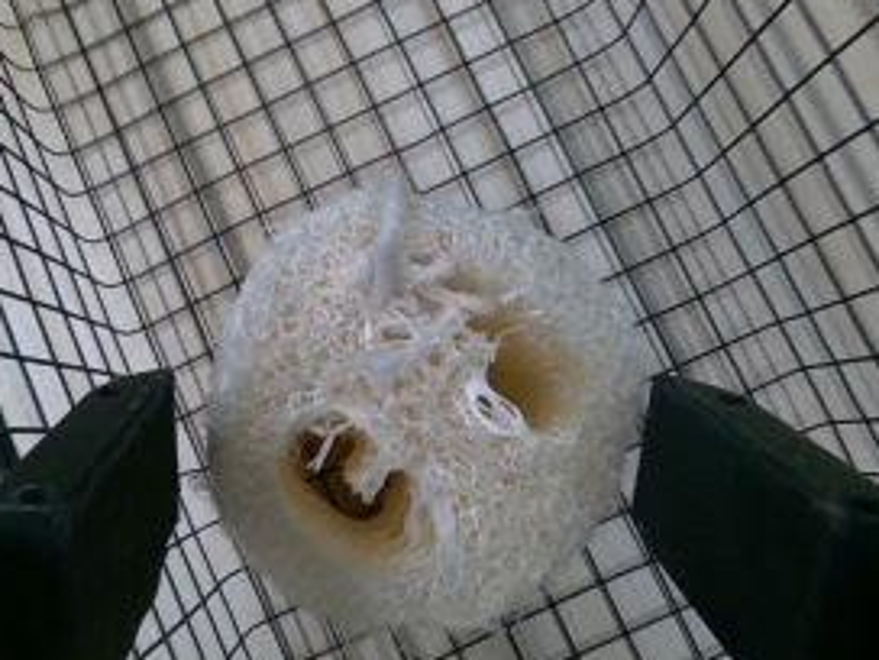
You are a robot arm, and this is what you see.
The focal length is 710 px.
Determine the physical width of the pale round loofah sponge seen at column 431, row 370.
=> about 1.9 in
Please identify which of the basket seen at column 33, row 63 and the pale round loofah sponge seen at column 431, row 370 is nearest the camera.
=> the pale round loofah sponge
